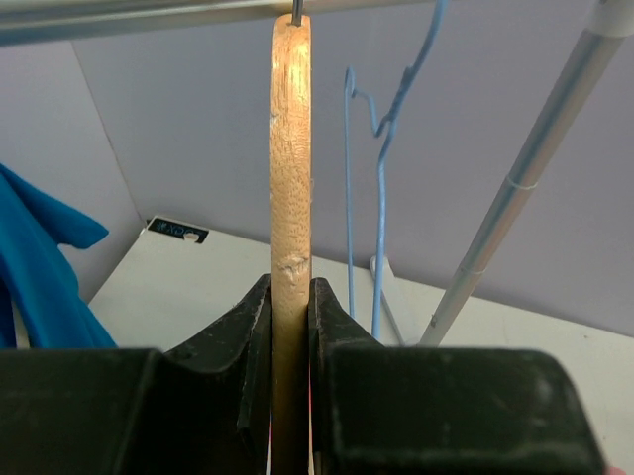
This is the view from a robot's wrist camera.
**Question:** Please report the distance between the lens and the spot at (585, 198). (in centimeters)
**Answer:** 48.5 cm

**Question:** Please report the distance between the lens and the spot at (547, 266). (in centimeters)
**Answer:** 58.4 cm

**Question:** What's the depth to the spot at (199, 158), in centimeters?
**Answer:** 61.6 cm

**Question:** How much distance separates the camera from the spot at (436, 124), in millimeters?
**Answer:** 472 mm

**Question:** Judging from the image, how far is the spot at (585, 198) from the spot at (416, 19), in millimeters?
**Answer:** 310 mm

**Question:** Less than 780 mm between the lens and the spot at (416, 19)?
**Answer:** Yes

